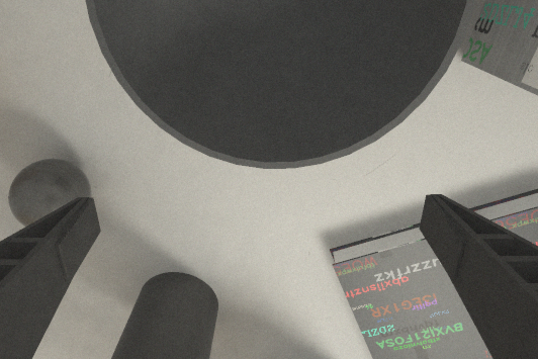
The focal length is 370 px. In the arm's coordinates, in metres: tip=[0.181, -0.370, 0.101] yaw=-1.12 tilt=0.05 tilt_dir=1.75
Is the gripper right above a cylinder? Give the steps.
Cylinder: at (160, 355)
Where the gripper would land: (266, 121)
Offset right in the picture ≈ -0.054 m
Offset up in the picture ≈ -0.118 m
Picture right, in the arm's axes = (cos(yaw), sin(yaw)) = (cos(-1.12), sin(-1.12)) = (0.436, -0.900)
Picture up, in the arm's axes = (-sin(yaw), cos(yaw)) = (0.900, 0.436)
Move = offset right × picture right + offset up × picture up = -0.054 × (0.436, -0.900) + (-0.118) × (0.900, 0.436) = (-0.130, -0.003) m
New position = tip + move = (0.181, -0.370) + (-0.130, -0.003) = (0.051, -0.373) m
Length of the move = √((-0.130)² + (-0.003)²) = 0.130 m
Lined up (within 0.02 m)? 0.130 ≥ 0.02, so no
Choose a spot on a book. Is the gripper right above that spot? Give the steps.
Book: at (429, 323)
Where the gripper would land: (266, 121)
Offset right in the picture ≈ 0.102 m
Offset up in the picture ≈ -0.139 m
Picture right, in the arm's axes = (cos(yaw), sin(yaw)) = (cos(-1.12), sin(-1.12)) = (0.436, -0.900)
Picture up, in the arm's axes = (-sin(yaw), cos(yaw)) = (0.900, 0.436)
Move = offset right × picture right + offset up × picture up = 0.102 × (0.436, -0.900) + (-0.139) × (0.900, 0.436) = (-0.081, -0.152) m
New position = tip + move = (0.181, -0.370) + (-0.081, -0.152) = (0.100, -0.522) m
Length of the move = √((-0.081)² + (-0.152)²) = 0.172 m
Lined up (within 0.02 m)? 0.172 ≥ 0.02, so no
